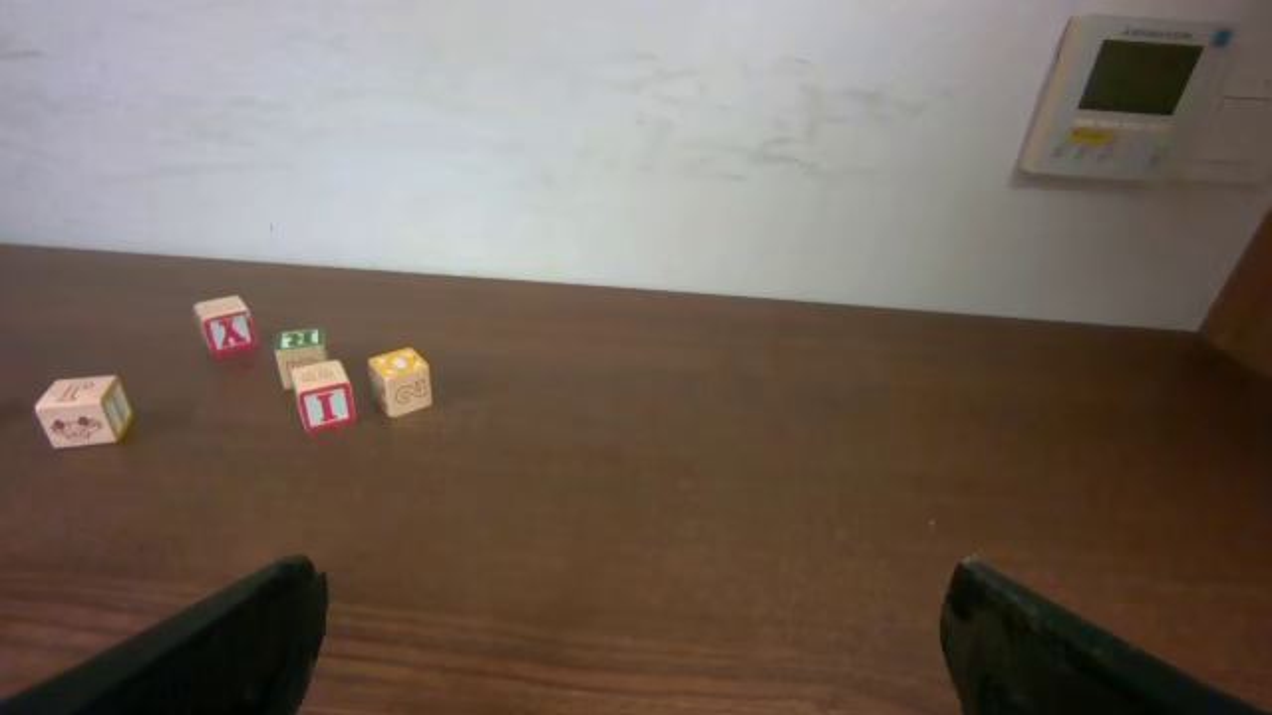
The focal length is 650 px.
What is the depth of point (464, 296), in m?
0.591
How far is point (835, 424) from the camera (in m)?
0.452
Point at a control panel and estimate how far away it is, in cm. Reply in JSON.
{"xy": [1133, 96], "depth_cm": 53.4}
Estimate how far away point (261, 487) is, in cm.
35.4
